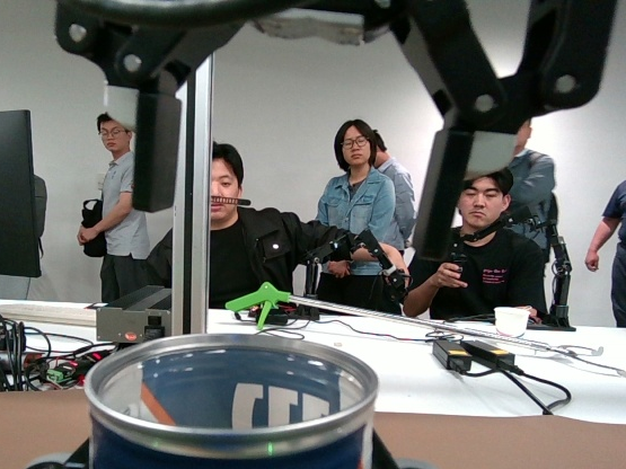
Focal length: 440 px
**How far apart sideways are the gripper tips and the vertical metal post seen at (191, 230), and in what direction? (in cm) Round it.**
left: 8

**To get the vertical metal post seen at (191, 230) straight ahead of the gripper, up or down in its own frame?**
up

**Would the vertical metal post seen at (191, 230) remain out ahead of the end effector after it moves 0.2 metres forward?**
yep

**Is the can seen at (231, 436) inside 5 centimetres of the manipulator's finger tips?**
nope

